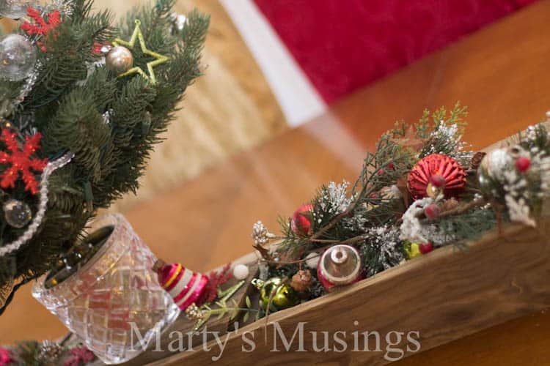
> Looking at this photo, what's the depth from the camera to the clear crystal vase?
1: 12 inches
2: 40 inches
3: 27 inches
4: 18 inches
2
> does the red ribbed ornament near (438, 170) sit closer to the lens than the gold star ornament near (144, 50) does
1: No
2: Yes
2
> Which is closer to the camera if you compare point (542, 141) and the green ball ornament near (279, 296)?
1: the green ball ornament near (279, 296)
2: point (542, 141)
2
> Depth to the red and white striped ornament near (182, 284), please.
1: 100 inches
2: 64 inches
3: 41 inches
3
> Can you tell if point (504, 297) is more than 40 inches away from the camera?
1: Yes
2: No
2
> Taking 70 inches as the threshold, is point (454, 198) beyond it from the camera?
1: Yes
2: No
2
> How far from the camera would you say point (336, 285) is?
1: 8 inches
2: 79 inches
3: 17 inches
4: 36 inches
4
